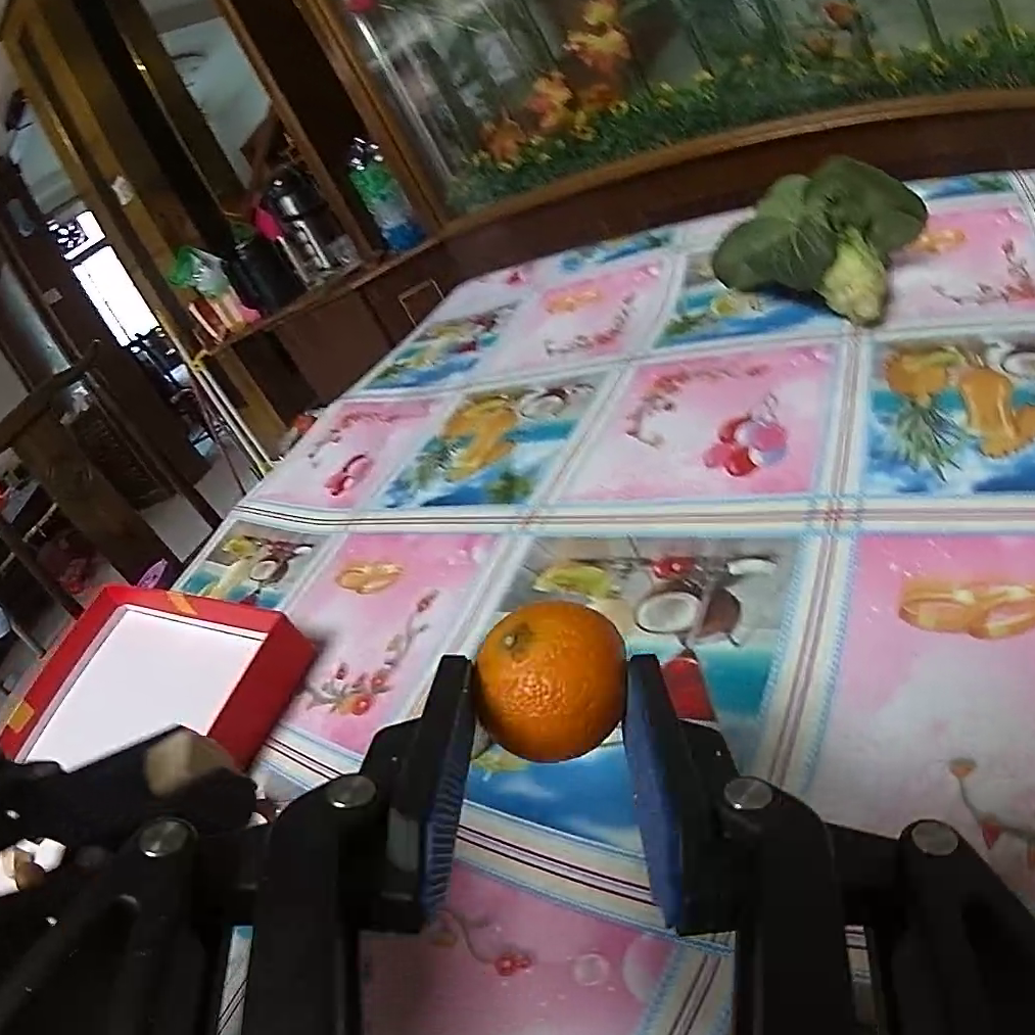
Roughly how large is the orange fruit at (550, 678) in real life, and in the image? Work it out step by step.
Real size ~ 3.0 cm
Edges: (550, 601), (550, 761)
Size in the image = 761 - 601 = 160 px
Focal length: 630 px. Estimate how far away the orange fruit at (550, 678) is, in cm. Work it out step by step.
Depth = focal length * real size / size in the image = 630 * 3.0 / 160 = 11.8 cm
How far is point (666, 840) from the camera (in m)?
0.074
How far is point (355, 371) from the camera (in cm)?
166.1
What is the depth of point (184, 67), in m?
3.286
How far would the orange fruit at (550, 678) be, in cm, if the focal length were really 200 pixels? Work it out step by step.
Depth = focal length * real size / size in the image = 200 * 3.0 / 160 = 3.8 cm
